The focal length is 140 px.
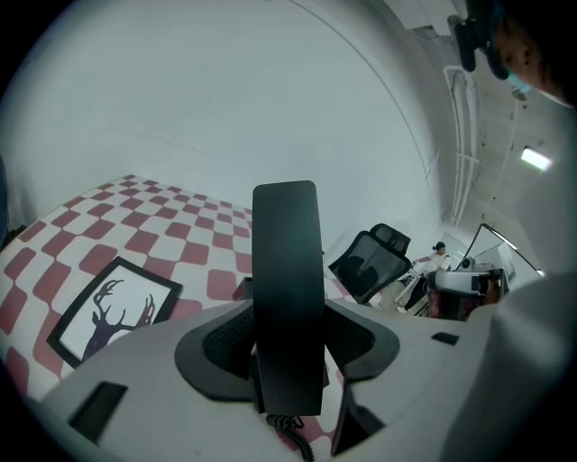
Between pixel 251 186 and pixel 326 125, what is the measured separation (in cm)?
58.7

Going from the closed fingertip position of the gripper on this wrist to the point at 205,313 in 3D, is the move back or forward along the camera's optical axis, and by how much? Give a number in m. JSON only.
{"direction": "back", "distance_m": 0.039}

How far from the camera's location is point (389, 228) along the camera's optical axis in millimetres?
962

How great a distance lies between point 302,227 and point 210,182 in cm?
71.6

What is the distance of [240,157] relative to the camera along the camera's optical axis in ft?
2.070

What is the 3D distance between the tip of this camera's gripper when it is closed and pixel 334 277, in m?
0.467

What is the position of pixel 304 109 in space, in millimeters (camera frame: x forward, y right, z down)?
(603, 97, -679)

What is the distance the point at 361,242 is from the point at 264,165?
3.137ft

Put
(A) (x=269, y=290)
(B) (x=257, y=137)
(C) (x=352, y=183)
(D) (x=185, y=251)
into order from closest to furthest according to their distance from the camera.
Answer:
1. (A) (x=269, y=290)
2. (D) (x=185, y=251)
3. (B) (x=257, y=137)
4. (C) (x=352, y=183)

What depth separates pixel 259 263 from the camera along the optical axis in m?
0.099

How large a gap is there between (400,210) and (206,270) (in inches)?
81.77

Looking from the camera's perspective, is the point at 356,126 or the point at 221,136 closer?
the point at 221,136

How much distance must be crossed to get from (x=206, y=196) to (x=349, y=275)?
1.128 metres

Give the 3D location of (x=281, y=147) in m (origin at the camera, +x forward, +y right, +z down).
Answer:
(0.678, -0.027, -0.464)

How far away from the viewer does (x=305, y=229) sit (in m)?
0.102

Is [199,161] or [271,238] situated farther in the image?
[199,161]

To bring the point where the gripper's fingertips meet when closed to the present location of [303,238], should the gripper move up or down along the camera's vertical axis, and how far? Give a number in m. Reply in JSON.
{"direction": "up", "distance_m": 0.048}

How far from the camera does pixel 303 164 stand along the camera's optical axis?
76.8 cm

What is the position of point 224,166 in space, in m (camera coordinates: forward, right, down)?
(0.622, -0.320, -0.335)

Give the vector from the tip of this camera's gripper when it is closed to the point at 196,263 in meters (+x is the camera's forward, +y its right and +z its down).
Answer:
(0.168, -0.217, 0.018)

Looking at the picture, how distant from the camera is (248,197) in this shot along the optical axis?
2.461 feet

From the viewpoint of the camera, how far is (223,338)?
61 mm

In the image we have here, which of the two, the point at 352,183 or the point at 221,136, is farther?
the point at 352,183

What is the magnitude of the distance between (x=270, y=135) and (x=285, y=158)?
0.149 metres

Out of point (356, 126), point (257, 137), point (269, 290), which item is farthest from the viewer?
point (356, 126)

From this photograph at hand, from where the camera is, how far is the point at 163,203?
40.2cm

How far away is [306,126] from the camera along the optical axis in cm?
65.8
